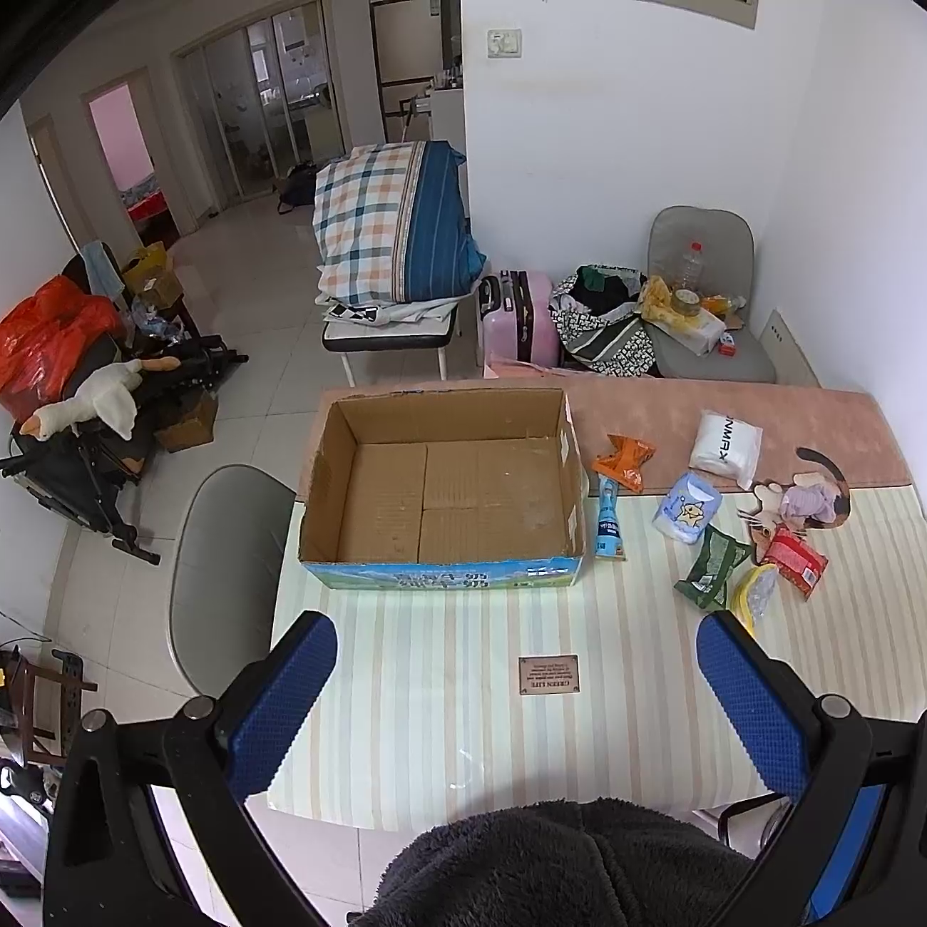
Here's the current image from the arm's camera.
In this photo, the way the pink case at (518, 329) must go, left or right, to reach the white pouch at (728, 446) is right.
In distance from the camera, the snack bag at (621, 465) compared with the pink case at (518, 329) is closer.
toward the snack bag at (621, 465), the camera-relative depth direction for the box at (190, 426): closer
